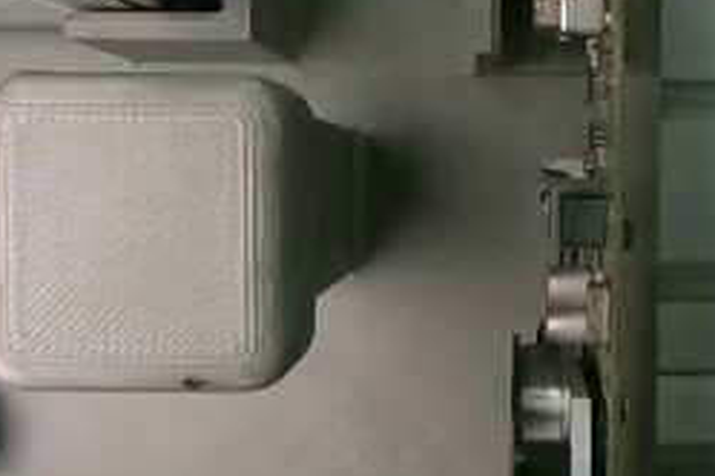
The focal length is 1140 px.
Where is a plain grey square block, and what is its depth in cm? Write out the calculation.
Location: (165, 213)
Endpoints: (170, 75), (170, 388)
Span in pixels = 388 − 75 = 313 px
Actual span ≈ 2.8 cm
Depth = focal length × actual span ÷ span in pixels = 1140 × 2.8 ÷ 313 = 10.2 cm
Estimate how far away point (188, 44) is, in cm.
20.7
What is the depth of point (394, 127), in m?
0.24
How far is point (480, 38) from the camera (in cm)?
19.8
